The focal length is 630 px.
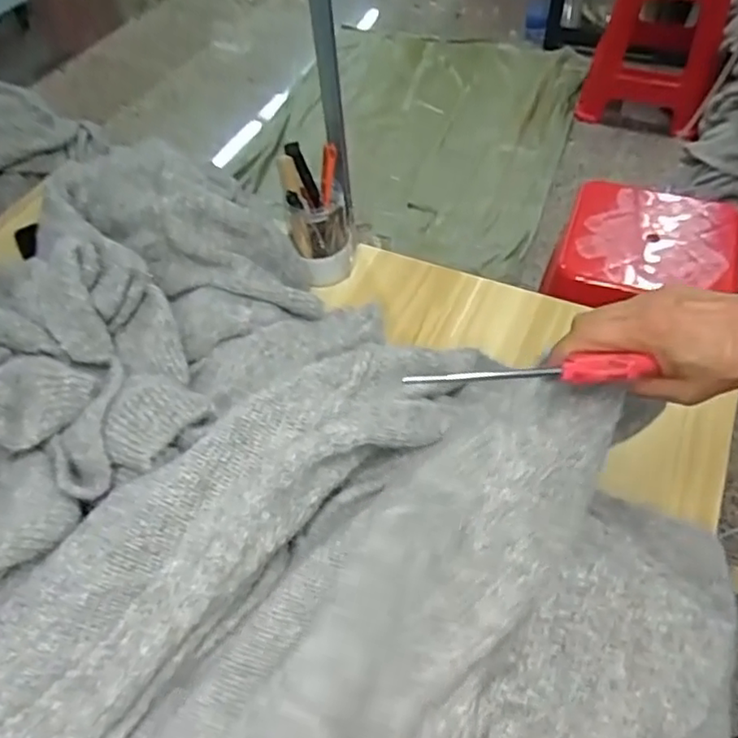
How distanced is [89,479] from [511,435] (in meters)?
0.37

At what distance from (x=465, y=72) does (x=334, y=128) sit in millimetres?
1918

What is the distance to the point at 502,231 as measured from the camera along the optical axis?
173.1 cm

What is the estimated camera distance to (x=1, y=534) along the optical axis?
1.583 feet

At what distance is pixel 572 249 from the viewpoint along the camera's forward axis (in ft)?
3.73

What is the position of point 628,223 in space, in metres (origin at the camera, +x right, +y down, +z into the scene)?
(0.480, -0.270, 1.169)

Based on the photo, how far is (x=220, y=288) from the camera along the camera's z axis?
0.69m

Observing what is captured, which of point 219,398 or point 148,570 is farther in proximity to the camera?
point 219,398

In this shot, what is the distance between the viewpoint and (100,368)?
2.042 ft

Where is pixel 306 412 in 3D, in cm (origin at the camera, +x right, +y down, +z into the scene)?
(-5.5, 3.8, 55.1)

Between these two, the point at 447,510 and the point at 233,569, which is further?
the point at 233,569

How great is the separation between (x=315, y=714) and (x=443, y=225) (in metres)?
1.70

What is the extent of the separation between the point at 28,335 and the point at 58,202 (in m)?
0.20

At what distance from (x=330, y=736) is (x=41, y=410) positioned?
0.40m

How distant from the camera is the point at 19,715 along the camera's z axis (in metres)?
0.45

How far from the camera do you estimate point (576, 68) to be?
2.28m

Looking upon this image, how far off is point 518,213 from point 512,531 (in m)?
1.52

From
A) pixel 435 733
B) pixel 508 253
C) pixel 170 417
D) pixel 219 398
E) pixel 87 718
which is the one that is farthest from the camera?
pixel 508 253

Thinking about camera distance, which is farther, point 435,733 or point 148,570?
point 148,570

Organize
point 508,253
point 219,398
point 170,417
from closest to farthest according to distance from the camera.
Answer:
point 170,417, point 219,398, point 508,253

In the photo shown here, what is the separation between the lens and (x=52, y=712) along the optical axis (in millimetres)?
455

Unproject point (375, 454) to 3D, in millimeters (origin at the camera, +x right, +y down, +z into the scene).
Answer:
(6, 77, 568)

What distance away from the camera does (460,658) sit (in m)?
0.39
